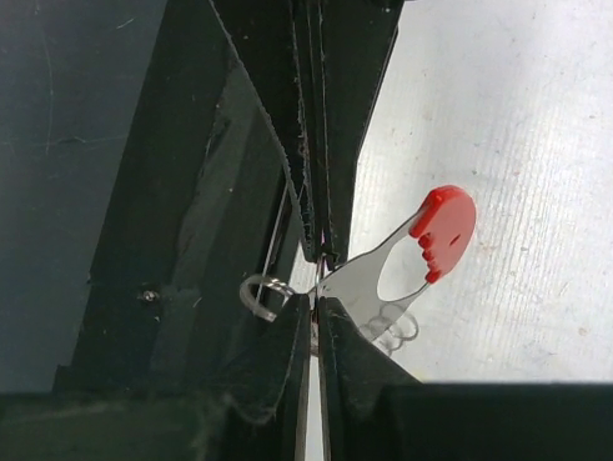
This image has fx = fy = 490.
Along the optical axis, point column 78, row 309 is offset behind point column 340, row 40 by 284 mm.
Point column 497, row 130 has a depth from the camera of 331 mm.
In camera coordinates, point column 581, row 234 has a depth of 308 mm.
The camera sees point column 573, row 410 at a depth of 32 mm.
